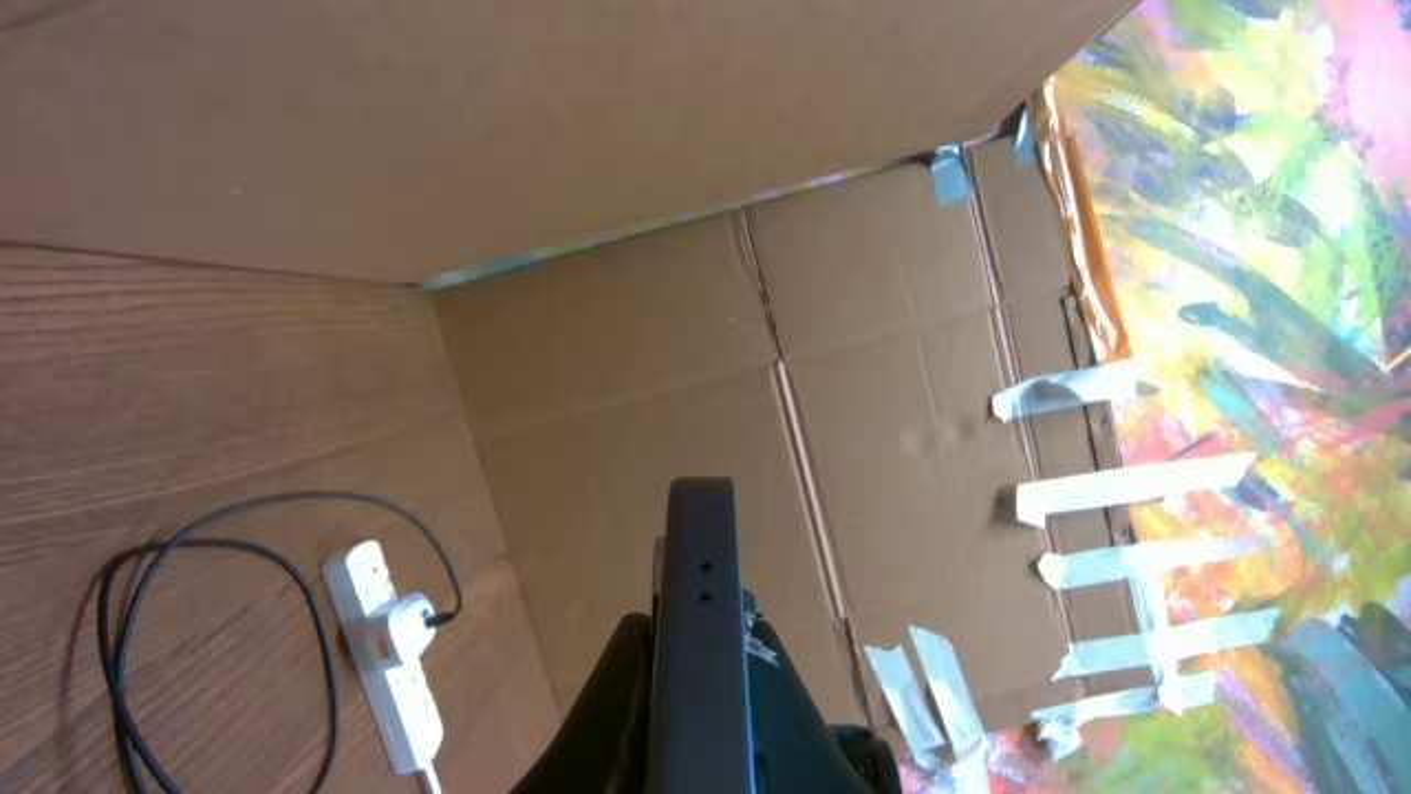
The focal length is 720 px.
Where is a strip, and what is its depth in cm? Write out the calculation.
Pixel: (1134, 484)
Edge pixels: (1017, 507), (1252, 465)
Apparent size = sqrt((1252 - 1017)^2 + (507 - 465)^2) = 239 px
Actual size ≈ 31.7 cm
Depth = focal length * actual size / apparent size = 720 * 31.7 / 239 = 95.5 cm
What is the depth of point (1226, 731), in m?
1.001
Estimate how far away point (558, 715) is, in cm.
103.2
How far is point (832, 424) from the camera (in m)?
0.967
